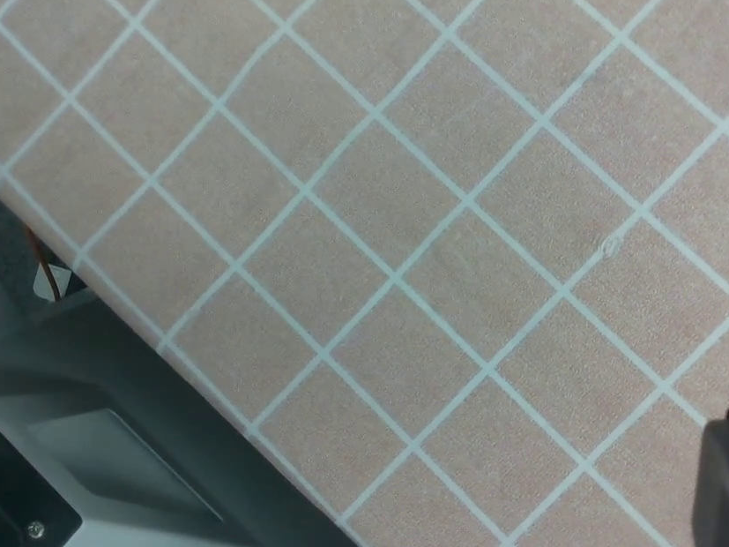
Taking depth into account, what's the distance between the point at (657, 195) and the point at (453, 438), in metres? around 0.117m
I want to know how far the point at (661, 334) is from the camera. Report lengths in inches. around 11.0in
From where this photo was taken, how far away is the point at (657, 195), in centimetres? around 28.2cm
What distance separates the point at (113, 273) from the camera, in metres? around 0.337m
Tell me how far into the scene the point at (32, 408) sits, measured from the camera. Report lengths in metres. around 0.427m
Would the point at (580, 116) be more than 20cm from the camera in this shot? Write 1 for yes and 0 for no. 1
